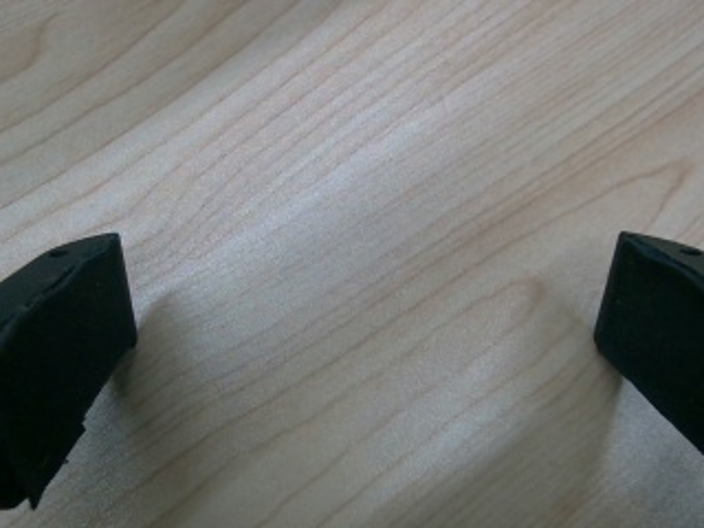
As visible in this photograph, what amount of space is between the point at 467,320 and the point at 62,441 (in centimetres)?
7.6

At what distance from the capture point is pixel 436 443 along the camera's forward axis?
3.67 inches

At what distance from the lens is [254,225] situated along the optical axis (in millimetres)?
108

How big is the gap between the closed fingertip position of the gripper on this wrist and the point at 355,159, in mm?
28

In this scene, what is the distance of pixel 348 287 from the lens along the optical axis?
4.09 inches

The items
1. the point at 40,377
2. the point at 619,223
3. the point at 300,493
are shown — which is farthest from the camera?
the point at 619,223

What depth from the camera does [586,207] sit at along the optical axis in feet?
0.37

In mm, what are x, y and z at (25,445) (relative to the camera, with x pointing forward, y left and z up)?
(58, 41, -23)

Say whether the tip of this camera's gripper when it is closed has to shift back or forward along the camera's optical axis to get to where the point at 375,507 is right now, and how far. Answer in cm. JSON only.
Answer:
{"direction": "back", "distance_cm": 2.3}

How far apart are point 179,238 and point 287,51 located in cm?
5.9

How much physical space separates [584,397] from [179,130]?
109 millimetres

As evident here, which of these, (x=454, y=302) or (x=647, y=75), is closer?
(x=454, y=302)

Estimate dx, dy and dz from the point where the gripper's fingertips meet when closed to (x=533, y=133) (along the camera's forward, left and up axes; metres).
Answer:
(0.009, -0.040, 0.035)

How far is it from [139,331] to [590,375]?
9.4cm

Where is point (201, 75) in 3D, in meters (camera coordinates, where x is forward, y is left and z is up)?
(0.122, 0.039, 0.049)

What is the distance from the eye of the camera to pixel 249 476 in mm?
90

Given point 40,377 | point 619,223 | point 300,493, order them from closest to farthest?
point 40,377 → point 300,493 → point 619,223

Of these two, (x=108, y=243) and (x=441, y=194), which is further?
(x=441, y=194)

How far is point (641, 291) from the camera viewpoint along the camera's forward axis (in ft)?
0.26

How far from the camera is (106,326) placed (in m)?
0.08

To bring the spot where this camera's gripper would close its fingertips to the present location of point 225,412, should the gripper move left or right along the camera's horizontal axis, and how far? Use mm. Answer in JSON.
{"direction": "left", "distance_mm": 30}

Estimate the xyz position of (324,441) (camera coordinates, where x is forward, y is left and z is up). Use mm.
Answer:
(93, 5, -34)

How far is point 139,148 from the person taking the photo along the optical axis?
0.11m

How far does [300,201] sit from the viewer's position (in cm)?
11.1

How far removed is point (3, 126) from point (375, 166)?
93mm

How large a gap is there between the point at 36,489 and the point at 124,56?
4.24 inches

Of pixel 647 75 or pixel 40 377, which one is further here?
pixel 647 75
